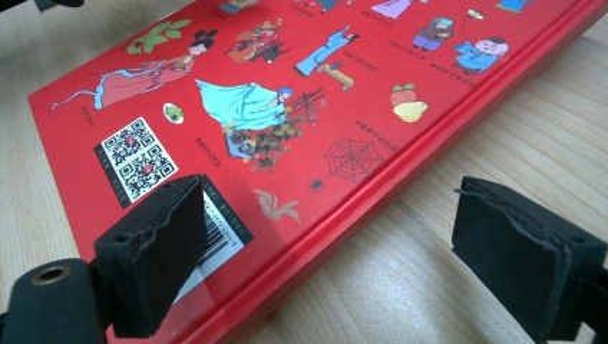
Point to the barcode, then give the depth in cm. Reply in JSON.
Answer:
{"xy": [217, 231], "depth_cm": 9.4}

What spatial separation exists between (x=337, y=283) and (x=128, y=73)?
0.15m

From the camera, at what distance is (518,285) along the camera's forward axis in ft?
0.22

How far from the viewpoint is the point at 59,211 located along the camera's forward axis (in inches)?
6.25

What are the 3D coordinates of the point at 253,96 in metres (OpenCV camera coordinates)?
(-0.022, -0.033, 0.137)

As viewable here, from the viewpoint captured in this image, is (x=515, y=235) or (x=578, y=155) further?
(x=578, y=155)

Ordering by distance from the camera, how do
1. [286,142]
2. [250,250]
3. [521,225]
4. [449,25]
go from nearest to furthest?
[521,225]
[250,250]
[286,142]
[449,25]

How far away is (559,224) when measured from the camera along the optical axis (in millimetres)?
63

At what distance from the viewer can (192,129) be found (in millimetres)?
132

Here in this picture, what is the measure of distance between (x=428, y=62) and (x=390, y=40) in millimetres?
21

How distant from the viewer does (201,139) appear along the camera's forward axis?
5.06 inches

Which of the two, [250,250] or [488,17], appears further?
[488,17]

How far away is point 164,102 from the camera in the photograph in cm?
14.5

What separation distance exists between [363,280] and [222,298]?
0.175 ft

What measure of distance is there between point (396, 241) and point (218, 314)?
0.07 m

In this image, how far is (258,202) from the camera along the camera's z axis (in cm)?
10.8

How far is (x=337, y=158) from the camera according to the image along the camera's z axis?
11.2 cm

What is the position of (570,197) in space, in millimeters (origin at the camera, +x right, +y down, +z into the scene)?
(107, 10, 123)
